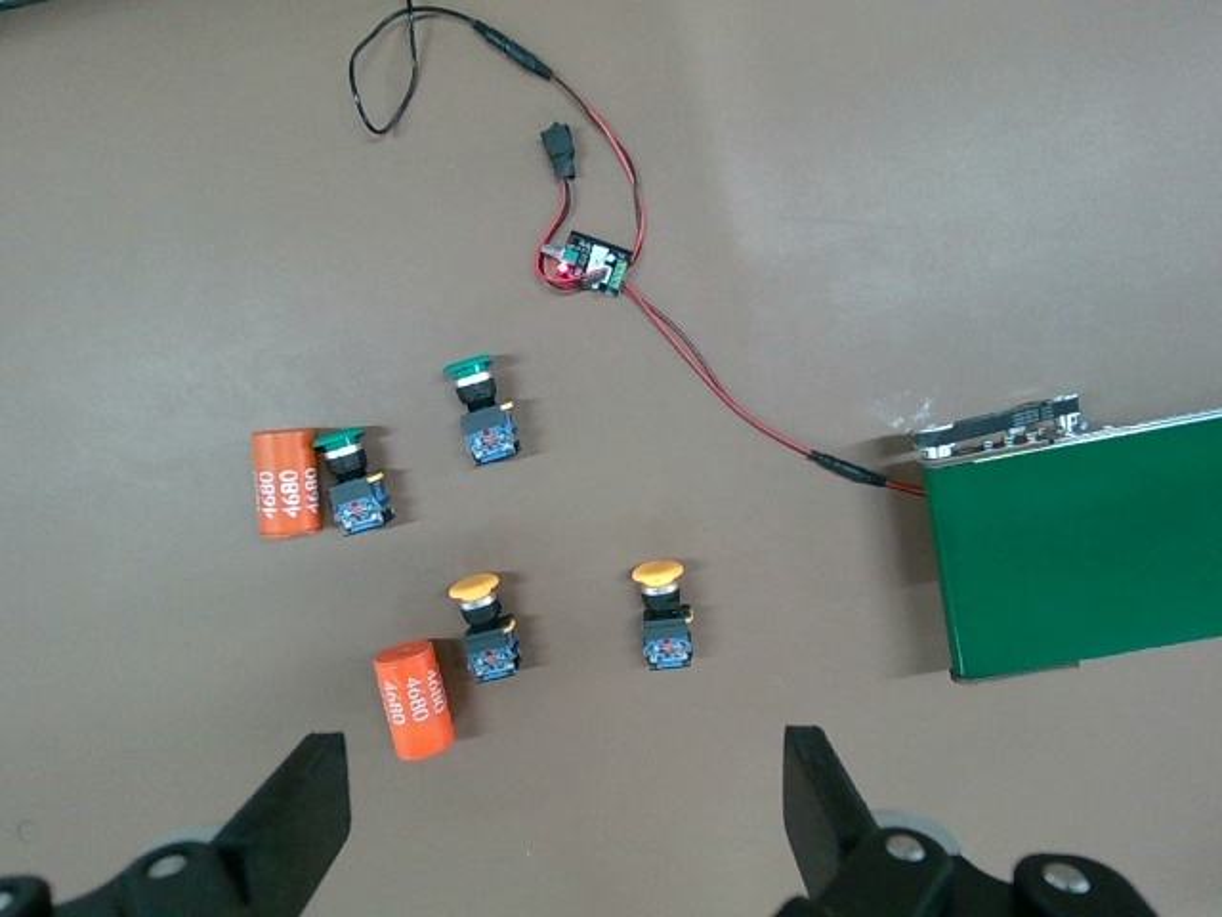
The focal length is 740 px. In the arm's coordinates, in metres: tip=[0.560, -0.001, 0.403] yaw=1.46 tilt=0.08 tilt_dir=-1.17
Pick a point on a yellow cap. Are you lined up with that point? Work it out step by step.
Yellow cap: at (655, 574)
Going straight down, the gripper lands at: (641, 479)
Gap right in the picture ≈ 0.010 m
Gap up in the picture ≈ -0.066 m
Picture right, in the arm's axes = (cos(yaw), sin(yaw)) = (cos(1.46), sin(1.46)) = (0.111, 0.994)
Picture up, in the arm's axes = (-sin(yaw), cos(yaw)) = (-0.994, 0.111)
Move = gap right × picture right + gap up × picture up = 0.010 × (0.111, 0.994) + (-0.066) × (-0.994, 0.111) = (0.067, 0.003) m
Target = tip + move = (0.560, -0.001) + (0.067, 0.003) = (0.627, 0.002) m
Distance to move = √(0.067² + 0.003²) = 0.067 m
Lined up (within 0.02 m)? 0.067 ≥ 0.02, so no
